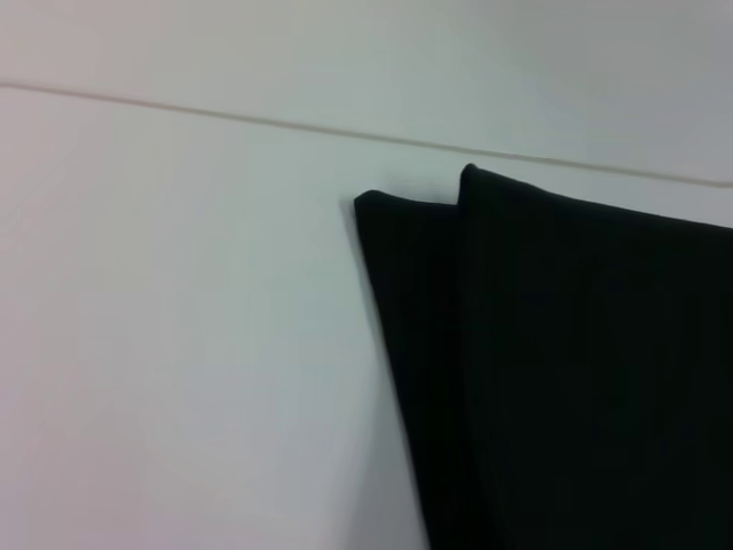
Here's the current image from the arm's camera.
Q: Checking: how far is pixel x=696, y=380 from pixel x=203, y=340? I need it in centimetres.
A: approx. 20.3 centimetres
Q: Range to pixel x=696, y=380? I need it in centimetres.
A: approx. 29.4 centimetres
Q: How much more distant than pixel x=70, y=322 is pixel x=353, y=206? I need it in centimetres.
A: approx. 7.8 centimetres
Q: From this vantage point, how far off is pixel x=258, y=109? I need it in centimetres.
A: approx. 33.3 centimetres
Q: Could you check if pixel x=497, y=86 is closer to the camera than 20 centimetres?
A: no
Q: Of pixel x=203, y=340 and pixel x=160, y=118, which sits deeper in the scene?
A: pixel x=160, y=118
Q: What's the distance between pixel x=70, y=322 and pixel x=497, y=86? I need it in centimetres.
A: approx. 28.8 centimetres
